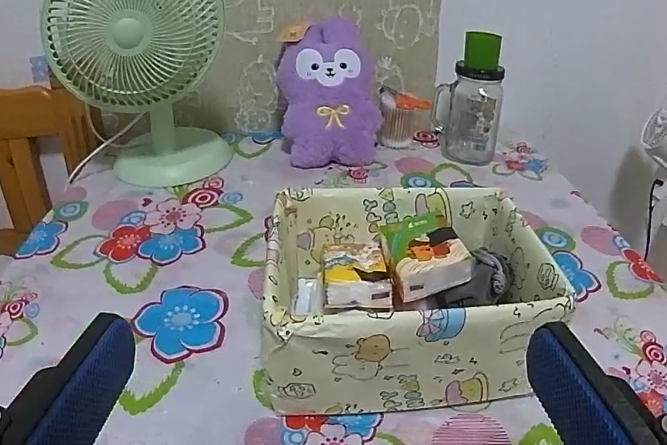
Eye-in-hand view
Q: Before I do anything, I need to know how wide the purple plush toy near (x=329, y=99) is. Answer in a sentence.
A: The real width of the purple plush toy near (x=329, y=99) is roughly 134 millimetres.
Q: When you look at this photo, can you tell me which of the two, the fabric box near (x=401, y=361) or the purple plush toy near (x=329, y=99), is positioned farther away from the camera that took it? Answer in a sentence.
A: Between the fabric box near (x=401, y=361) and the purple plush toy near (x=329, y=99), the object deeper in the scene is the purple plush toy.
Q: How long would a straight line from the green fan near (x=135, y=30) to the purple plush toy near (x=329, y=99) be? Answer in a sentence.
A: The green fan near (x=135, y=30) and the purple plush toy near (x=329, y=99) are 274 millimetres apart.
